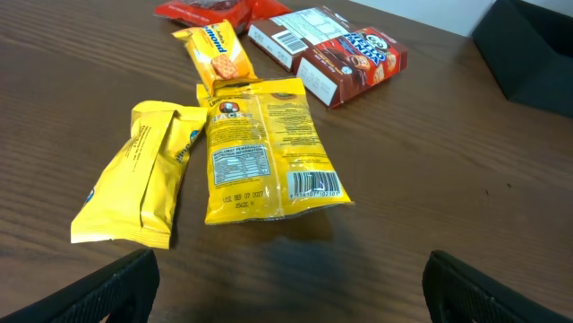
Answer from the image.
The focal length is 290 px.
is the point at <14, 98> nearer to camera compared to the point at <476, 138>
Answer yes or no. yes
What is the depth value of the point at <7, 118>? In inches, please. 9.2
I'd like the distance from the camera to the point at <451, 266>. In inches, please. 3.2
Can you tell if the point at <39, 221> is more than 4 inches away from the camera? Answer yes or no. yes
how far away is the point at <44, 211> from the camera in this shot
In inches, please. 7.8
